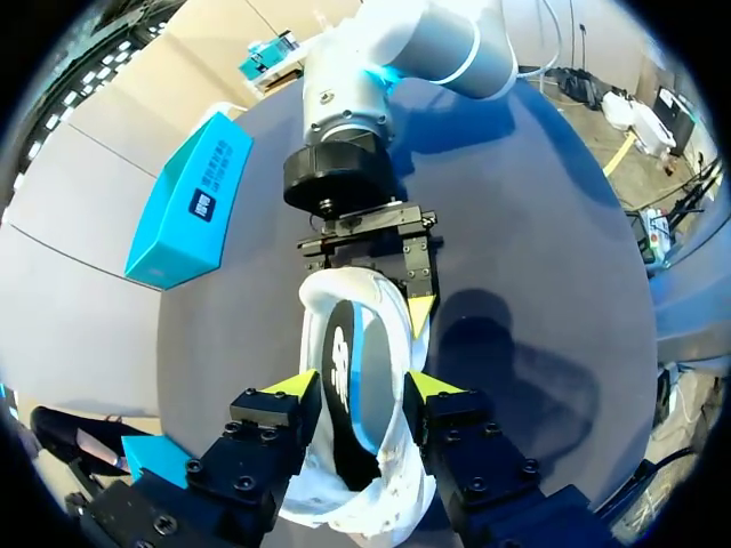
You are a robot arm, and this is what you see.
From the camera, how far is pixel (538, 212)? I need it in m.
0.21m
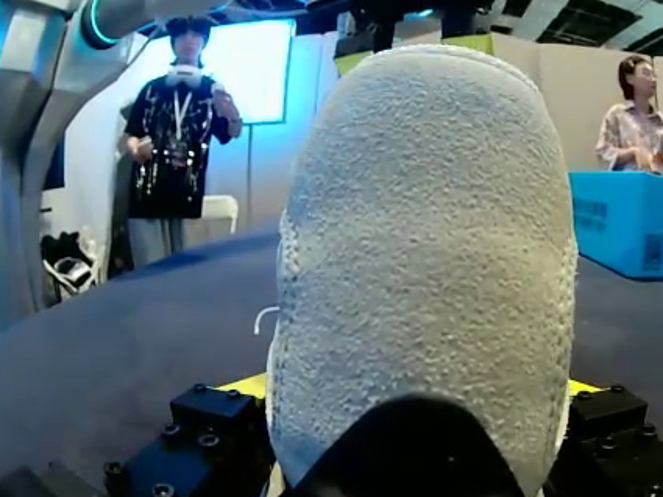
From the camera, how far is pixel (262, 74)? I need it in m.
1.69m
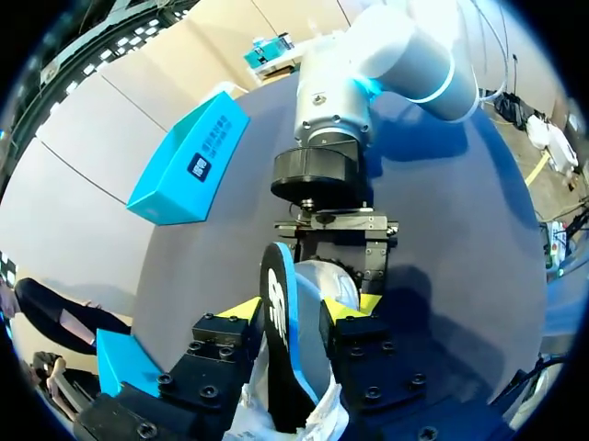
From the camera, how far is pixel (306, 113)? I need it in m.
0.19m
